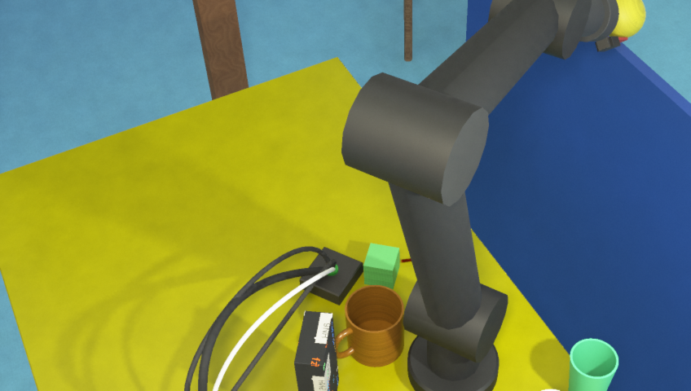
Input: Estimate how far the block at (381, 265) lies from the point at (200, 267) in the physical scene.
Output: 1.0 feet
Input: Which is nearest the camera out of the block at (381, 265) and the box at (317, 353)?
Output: The box
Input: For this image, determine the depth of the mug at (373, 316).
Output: 5.0 feet
